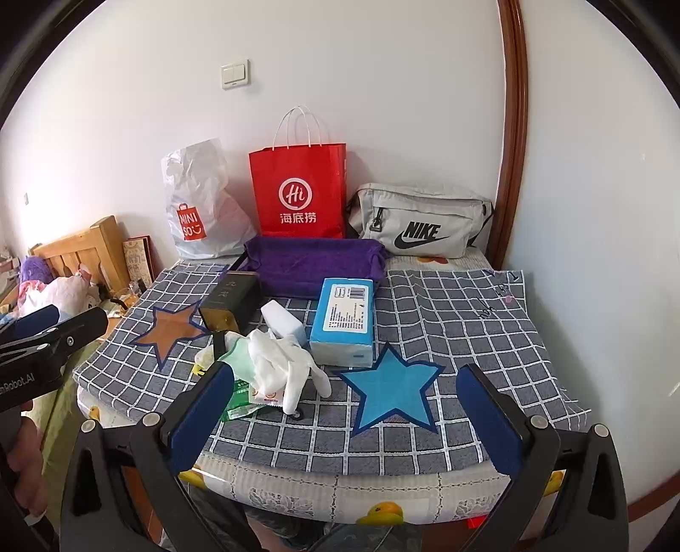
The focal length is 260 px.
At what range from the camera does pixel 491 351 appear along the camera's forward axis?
1.292 ft

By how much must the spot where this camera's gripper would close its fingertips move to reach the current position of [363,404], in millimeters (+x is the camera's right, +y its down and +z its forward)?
(23, 121, 204)

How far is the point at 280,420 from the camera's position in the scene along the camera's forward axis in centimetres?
31.4

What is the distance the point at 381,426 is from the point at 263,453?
154 mm

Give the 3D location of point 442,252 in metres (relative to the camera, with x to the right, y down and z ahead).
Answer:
(0.255, -0.096, 0.651)

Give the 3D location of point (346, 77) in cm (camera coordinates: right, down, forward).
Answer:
(0.2, -57.1, 53.5)

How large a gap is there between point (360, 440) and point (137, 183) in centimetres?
107.6

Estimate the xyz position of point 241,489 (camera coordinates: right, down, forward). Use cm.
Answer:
(-12.6, 24.1, 22.8)

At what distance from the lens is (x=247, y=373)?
0.312 m

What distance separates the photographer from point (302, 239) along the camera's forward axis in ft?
2.212

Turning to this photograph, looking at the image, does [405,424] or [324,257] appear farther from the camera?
[324,257]

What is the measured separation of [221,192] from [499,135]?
31.70 inches

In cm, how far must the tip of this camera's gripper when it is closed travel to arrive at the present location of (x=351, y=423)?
22.8

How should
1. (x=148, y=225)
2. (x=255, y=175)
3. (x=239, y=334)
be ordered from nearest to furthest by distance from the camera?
(x=239, y=334), (x=255, y=175), (x=148, y=225)

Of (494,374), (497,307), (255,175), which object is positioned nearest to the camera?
(494,374)

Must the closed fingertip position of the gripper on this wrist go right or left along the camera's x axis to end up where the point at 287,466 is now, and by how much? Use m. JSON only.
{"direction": "left", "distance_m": 0.070}

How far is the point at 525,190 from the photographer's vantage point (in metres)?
0.583

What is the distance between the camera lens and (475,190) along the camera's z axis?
0.698m

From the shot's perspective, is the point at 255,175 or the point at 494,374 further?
the point at 255,175

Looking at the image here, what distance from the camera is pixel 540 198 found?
1.714 ft

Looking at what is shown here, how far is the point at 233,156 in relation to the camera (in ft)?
2.173

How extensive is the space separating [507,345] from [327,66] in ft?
2.591

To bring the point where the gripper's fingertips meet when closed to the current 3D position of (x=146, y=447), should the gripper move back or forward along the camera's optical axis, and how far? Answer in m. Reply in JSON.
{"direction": "back", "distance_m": 0.081}

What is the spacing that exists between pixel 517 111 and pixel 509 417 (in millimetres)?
833

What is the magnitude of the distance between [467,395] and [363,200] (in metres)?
0.607

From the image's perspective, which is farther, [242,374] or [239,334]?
[239,334]

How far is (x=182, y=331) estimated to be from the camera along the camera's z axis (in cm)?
43.9
